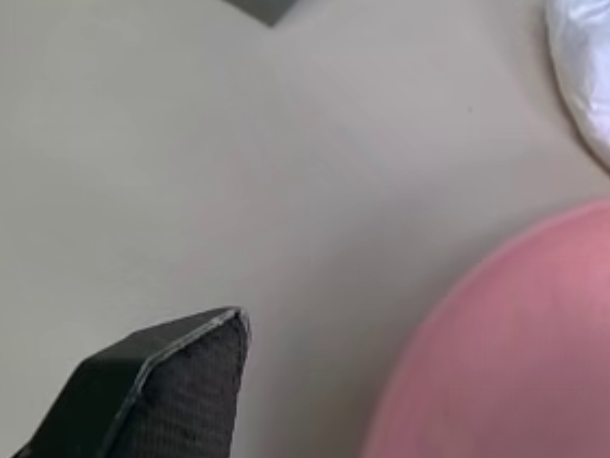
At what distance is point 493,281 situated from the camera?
184mm

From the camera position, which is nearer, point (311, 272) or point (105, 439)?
point (105, 439)

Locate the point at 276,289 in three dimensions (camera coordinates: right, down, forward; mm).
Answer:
(-6, 14, 196)

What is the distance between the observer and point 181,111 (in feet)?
0.719

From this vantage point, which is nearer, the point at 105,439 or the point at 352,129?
the point at 105,439

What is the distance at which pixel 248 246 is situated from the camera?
0.660 ft

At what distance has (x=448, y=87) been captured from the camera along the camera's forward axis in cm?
24.2

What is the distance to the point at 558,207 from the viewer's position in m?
0.226

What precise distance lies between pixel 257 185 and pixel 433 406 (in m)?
0.071

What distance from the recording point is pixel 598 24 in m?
0.232

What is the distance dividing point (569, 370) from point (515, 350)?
16mm

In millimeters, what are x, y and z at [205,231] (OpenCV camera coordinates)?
(-22, 1, 202)

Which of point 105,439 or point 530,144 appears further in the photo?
point 530,144

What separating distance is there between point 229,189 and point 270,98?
3.1cm

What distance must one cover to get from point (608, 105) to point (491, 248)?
5.4 cm

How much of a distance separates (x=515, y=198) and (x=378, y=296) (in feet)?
0.170

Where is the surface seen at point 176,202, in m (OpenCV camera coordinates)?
(-0.028, -0.006, 0.205)

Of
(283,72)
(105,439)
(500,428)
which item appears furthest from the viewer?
(283,72)

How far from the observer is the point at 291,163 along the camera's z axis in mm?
217

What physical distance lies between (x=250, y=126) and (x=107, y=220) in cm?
4.4

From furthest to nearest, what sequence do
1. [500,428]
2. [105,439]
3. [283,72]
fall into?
[283,72]
[500,428]
[105,439]

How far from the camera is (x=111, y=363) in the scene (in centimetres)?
7.9

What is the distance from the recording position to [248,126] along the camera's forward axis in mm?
221
